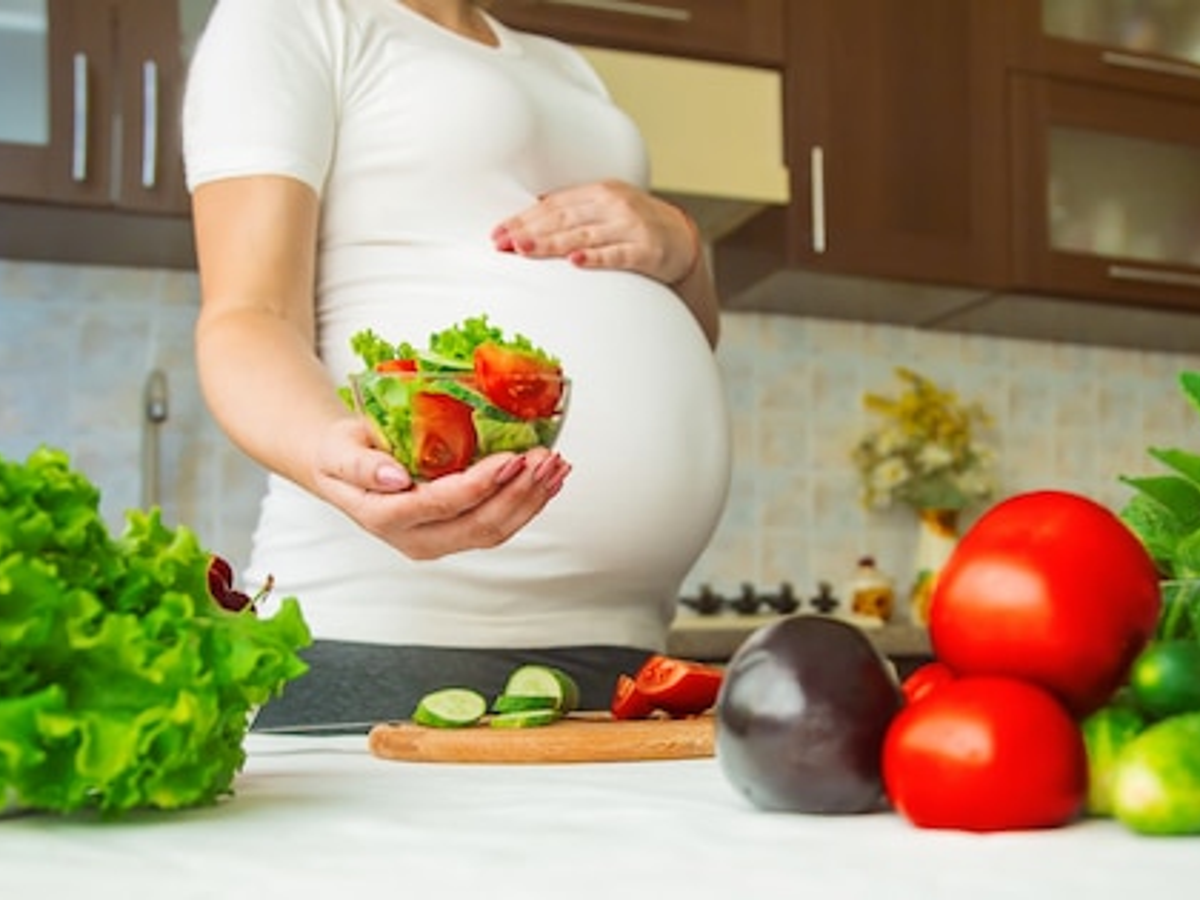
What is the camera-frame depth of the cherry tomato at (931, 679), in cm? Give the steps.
Edges: (904, 701), (954, 673)
True size parallel to the image plane ≈ 2.1 cm
Apparent size = √((954 − 904)² + (701 − 673)²) = 57 px
Focal length ≈ 1740 px
Depth = focal length × true size / apparent size = 1740 × 2.1 / 57 = 64.1 cm
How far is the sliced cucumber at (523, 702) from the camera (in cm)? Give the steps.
Edges: (492, 707), (567, 704)
True size parallel to the image plane ≈ 3.9 cm
Apparent size = √((567 − 492)² + (707 − 704)²) = 75 px
Depth = focal length × true size / apparent size = 1740 × 3.9 / 75 = 90.5 cm
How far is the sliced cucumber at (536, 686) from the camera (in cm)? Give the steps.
Edges: (498, 698), (578, 698)
True size parallel to the image plane ≈ 4.3 cm
Apparent size = 578 − 498 = 80 px
Depth = focal length × true size / apparent size = 1740 × 4.3 / 80 = 93.5 cm
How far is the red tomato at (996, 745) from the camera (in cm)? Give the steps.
Edges: (882, 755), (1085, 755)
True size parallel to the image plane ≈ 6.3 cm
Apparent size = 1085 − 882 = 203 px
Depth = focal length × true size / apparent size = 1740 × 6.3 / 203 = 54.0 cm
